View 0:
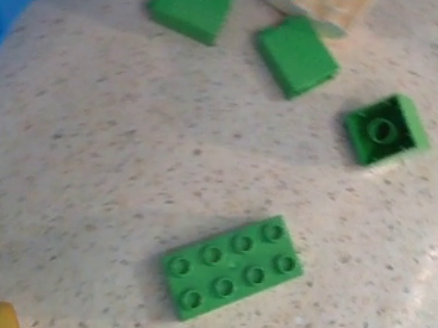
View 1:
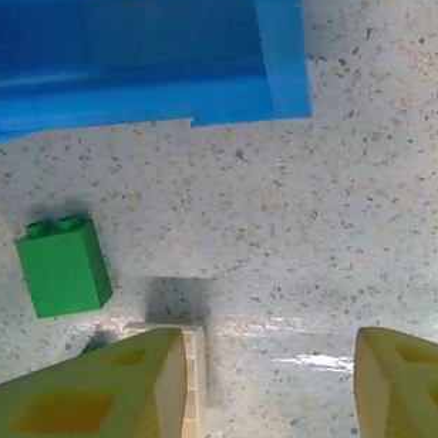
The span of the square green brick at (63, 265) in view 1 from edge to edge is 4 cm.
